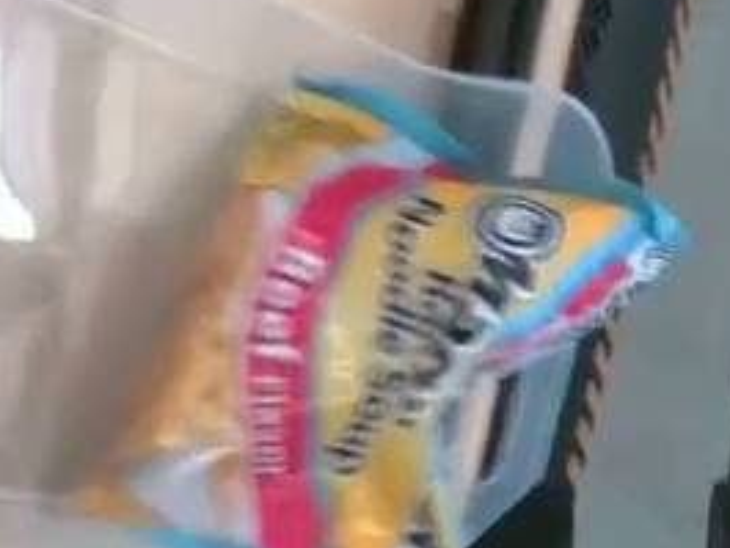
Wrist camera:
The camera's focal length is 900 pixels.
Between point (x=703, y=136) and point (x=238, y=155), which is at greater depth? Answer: point (x=703, y=136)
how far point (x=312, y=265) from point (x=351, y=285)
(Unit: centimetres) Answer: roughly 1.0cm
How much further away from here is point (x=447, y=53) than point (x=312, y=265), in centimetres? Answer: roughly 8.4cm
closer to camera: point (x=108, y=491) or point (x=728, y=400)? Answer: point (x=108, y=491)
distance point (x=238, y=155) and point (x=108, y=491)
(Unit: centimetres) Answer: roughly 9.5cm
